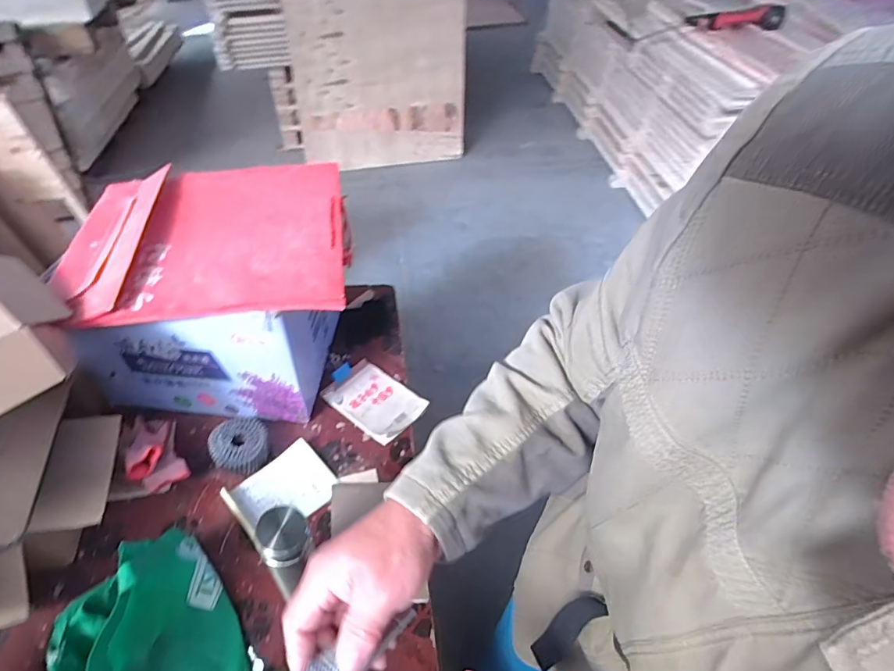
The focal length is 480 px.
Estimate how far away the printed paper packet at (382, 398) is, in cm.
98.5
